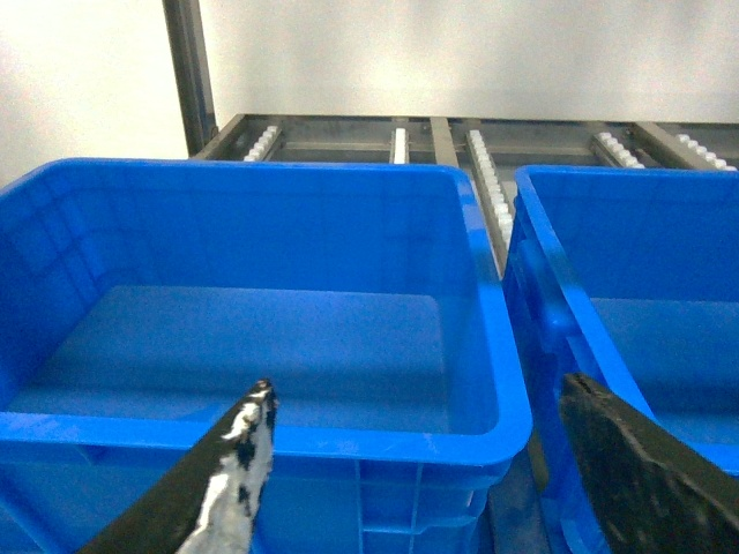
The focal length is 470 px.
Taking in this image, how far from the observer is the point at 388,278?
1.736 ft

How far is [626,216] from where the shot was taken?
47.5 cm

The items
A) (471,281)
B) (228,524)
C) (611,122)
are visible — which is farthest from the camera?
(611,122)

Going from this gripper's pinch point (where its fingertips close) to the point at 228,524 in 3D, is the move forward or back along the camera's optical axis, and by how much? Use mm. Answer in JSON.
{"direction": "back", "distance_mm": 29}

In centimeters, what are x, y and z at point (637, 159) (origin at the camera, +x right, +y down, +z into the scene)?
(54.6, -28.3, 100.0)

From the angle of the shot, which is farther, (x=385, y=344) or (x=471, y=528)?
(x=385, y=344)

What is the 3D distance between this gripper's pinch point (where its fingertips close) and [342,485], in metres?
0.153

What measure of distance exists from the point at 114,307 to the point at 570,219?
501 millimetres

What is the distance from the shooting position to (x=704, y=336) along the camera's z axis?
1.646 ft

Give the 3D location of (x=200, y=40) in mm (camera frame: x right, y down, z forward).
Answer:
(-333, -462, 855)

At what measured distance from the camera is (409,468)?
8.58 inches

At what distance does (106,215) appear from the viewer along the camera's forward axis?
19.49 inches

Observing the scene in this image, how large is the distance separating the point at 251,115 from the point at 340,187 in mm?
679

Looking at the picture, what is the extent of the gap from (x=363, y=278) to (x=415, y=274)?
0.192ft

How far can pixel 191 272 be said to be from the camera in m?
0.538

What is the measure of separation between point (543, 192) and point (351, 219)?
192 millimetres

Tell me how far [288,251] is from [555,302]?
30.2cm

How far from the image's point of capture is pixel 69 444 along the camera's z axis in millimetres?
207

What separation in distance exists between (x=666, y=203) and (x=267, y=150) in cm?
73.6

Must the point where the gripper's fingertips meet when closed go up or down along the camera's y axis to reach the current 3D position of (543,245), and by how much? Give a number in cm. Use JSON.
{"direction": "up", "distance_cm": 5.7}

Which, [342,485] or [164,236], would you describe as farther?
[164,236]

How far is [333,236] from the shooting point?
1.635ft

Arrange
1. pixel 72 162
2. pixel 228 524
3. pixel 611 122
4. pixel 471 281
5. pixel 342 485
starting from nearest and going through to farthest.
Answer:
pixel 228 524 → pixel 342 485 → pixel 471 281 → pixel 72 162 → pixel 611 122

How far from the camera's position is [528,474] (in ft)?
1.173

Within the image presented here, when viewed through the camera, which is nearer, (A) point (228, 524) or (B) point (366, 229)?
(A) point (228, 524)

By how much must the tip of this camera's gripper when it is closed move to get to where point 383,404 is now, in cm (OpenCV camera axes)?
(-0.7, 8.1, 33.0)

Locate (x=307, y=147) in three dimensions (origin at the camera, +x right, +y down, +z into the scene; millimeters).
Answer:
(-166, -324, 1047)
